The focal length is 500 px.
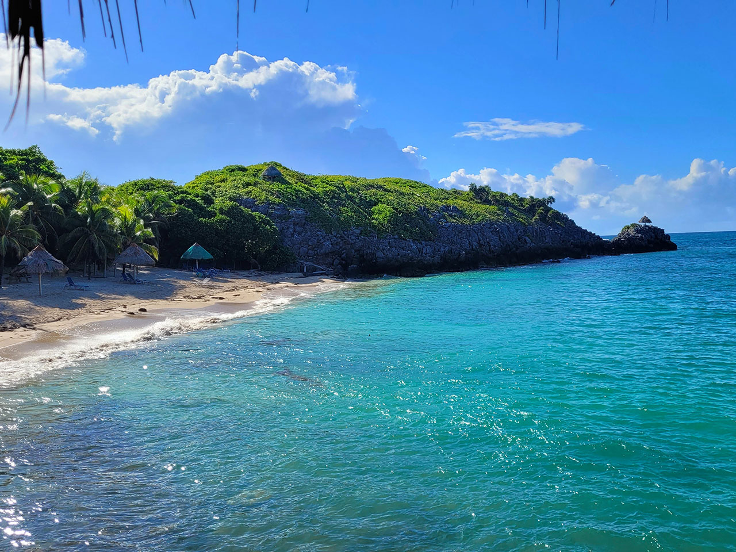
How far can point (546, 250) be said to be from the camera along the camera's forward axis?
6527 cm

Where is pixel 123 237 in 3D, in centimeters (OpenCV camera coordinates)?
(-1592, -251, 3393)

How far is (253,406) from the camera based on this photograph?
11636 mm

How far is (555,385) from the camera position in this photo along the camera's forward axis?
12483 mm

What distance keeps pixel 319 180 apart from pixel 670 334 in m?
58.3

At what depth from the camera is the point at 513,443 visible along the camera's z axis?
9.17 meters

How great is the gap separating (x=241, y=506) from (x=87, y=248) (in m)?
29.5

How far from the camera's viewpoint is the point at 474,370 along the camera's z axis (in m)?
14.2

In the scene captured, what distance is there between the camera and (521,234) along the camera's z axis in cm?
6736

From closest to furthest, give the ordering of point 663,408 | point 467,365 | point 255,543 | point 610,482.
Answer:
point 255,543 < point 610,482 < point 663,408 < point 467,365

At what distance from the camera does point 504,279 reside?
4294 centimetres

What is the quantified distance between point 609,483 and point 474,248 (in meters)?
54.5

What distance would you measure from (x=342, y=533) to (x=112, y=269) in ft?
122

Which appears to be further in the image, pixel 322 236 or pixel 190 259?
pixel 322 236

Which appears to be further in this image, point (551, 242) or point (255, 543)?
point (551, 242)

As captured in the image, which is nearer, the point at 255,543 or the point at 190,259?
the point at 255,543

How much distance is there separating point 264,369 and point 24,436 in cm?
598

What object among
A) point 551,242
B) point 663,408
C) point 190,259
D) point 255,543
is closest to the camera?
point 255,543

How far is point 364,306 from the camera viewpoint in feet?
93.3

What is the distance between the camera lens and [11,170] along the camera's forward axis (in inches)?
1331

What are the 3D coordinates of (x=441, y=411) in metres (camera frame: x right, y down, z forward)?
(1.64, 3.01, 10.94)

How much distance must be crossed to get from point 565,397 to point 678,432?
8.57 feet

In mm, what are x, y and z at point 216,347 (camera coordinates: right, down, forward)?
(-5352, 2526, 18158)
